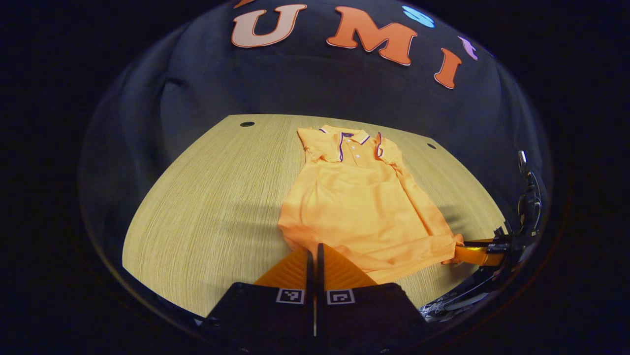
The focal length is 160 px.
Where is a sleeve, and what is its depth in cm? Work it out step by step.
Position in the image: (322, 143)
Opposite edges: (302, 142), (340, 147)
Span in the image = √((340 − 302)² + (147 − 142)²) = 38 px
Physical span ≈ 10.3 cm
Distance from the camera = focal length × physical span ÷ span in the image = 160 × 10.3 ÷ 38 = 43.4 cm
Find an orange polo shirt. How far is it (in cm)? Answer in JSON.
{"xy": [357, 207], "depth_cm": 26.0}
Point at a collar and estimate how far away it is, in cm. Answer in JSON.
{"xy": [357, 134], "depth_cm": 48.8}
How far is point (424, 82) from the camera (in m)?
0.440
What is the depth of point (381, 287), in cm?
6.5
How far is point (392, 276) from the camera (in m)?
0.155
